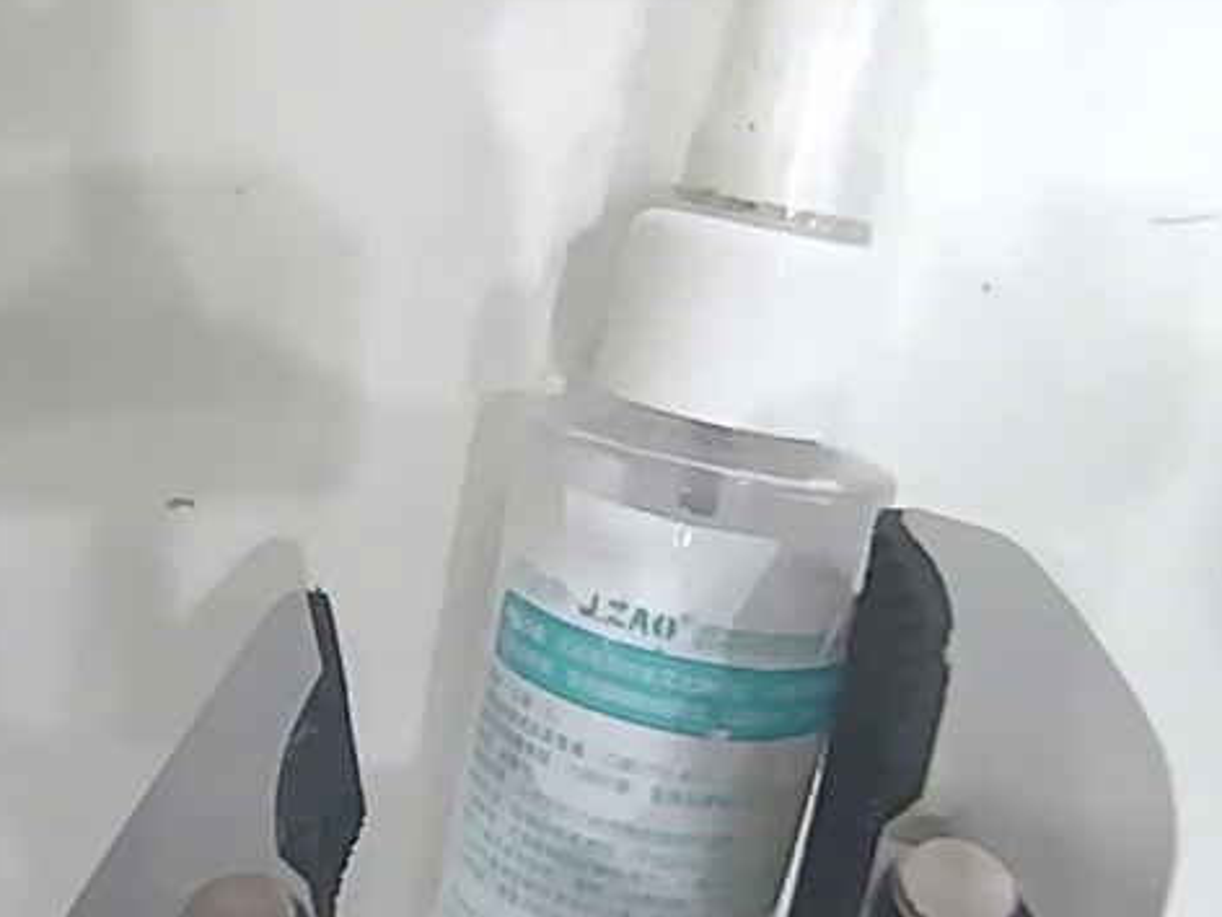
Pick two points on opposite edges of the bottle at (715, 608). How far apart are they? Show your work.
Physical size ≈ 3.3 cm
Endpoints: (505, 554), (843, 641)
Apparent size = √((843 - 505)² + (641 - 554)²) = 349 px
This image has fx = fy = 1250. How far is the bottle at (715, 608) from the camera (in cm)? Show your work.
Depth = focal length × physical size / apparent size = 1250 × 3.3 / 349 = 11.8 cm
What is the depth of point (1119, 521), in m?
0.149
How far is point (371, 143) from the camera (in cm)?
14.3
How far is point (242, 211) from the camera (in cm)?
14.5
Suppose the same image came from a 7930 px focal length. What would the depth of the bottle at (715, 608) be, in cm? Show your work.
Depth = focal length × physical size / apparent size = 7930 × 3.3 / 349 = 75.0 cm
